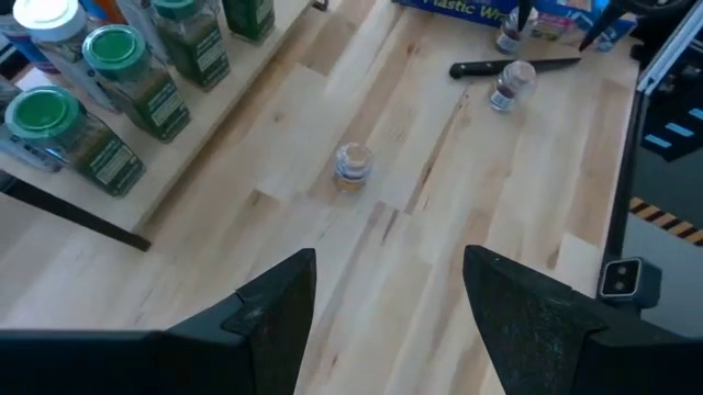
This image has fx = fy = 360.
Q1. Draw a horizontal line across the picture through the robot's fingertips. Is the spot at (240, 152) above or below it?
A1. above

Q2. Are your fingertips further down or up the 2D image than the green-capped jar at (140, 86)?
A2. down

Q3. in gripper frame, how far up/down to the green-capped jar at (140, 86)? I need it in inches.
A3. up: 2

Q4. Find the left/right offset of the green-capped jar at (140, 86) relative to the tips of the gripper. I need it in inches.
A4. left: 7

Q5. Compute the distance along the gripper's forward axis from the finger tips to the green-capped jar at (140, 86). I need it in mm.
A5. 206

